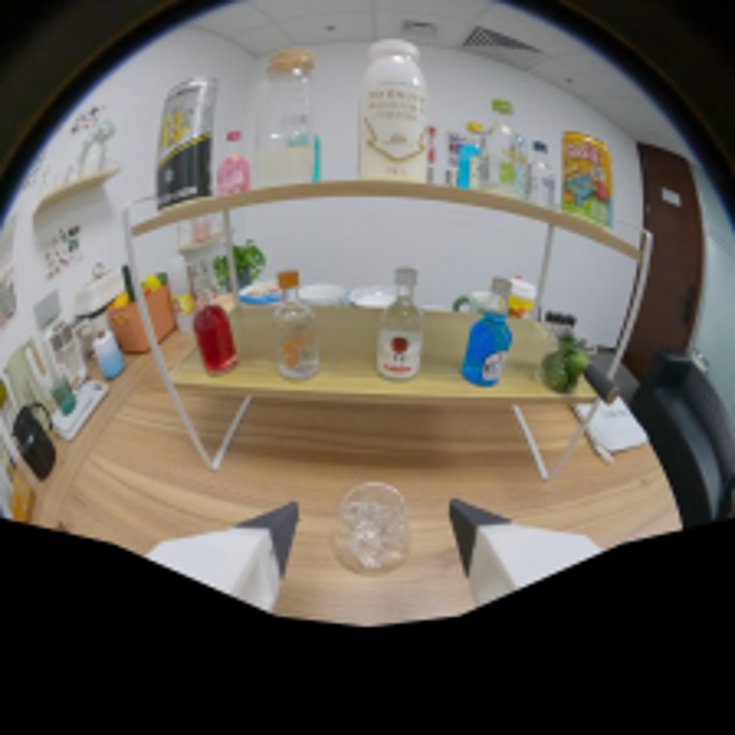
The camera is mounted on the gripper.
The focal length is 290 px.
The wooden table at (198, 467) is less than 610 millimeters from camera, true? yes
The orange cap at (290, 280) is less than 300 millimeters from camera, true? yes
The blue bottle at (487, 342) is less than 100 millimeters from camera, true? no
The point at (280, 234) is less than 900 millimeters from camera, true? no
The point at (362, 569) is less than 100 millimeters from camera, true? no
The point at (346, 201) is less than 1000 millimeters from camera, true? no
